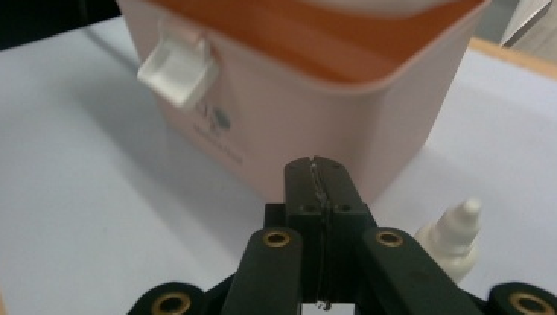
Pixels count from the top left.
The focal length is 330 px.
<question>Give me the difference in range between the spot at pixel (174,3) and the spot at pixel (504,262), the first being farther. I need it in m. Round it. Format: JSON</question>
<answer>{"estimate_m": 0.07}</answer>
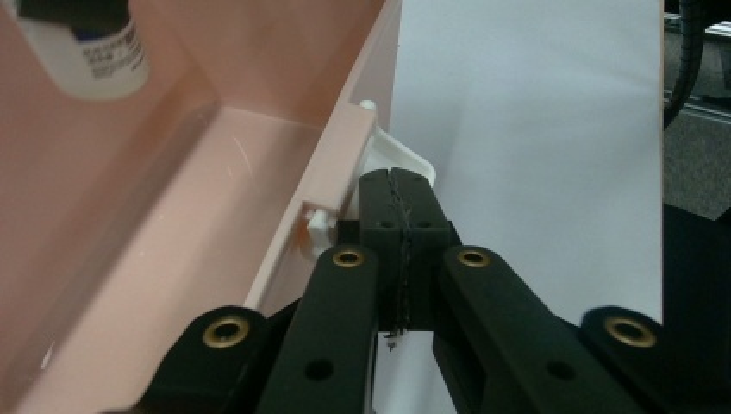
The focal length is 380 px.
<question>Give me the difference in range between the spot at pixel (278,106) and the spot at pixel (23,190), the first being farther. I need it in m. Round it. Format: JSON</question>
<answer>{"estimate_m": 0.08}</answer>
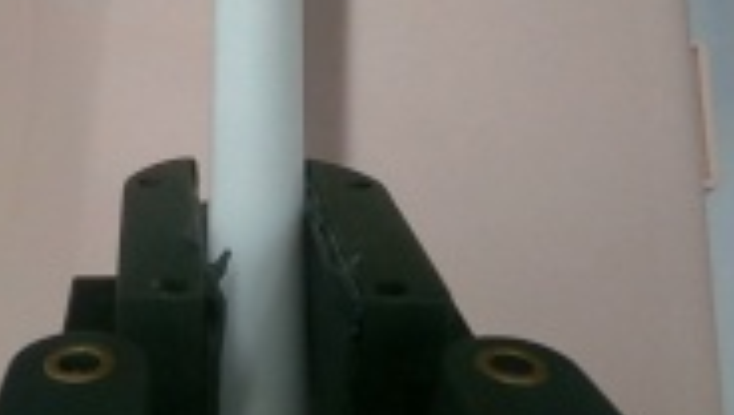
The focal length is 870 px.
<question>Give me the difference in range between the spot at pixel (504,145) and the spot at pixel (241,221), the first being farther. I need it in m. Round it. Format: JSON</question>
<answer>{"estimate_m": 0.07}</answer>
